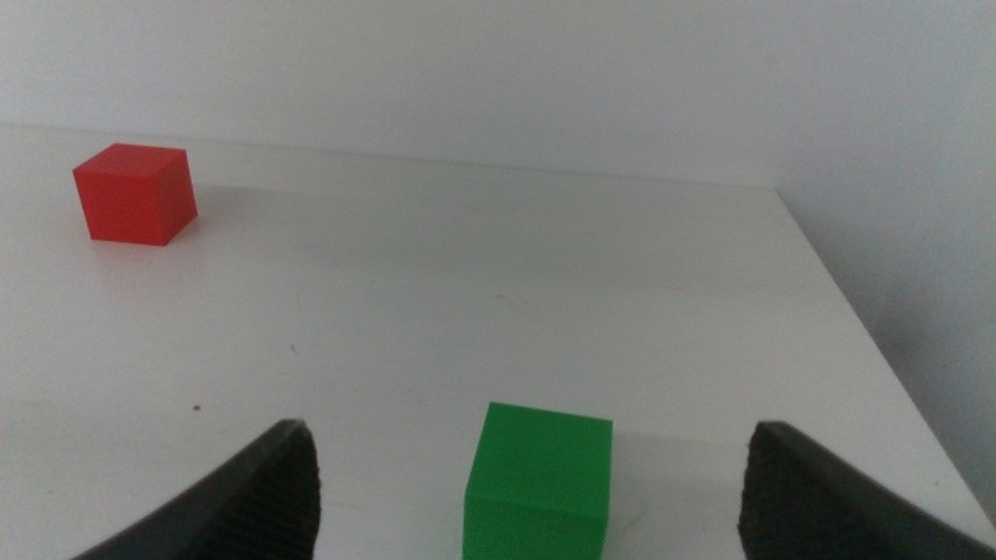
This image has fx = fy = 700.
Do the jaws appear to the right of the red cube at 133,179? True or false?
True
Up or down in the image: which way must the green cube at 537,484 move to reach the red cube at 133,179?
Up
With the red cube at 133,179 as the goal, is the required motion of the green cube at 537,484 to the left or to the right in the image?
Left
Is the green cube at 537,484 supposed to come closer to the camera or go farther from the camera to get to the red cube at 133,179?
Farther
